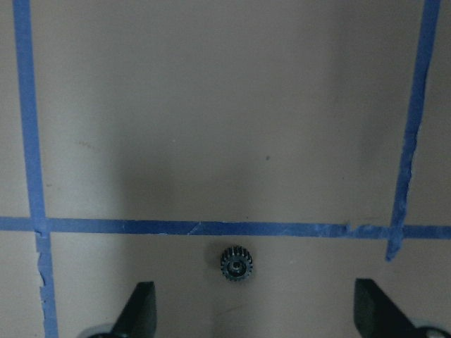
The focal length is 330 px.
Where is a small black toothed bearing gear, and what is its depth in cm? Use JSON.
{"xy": [237, 267], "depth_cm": 22.4}
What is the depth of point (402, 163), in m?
0.217
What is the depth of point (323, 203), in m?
0.222
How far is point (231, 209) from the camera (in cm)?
22.1
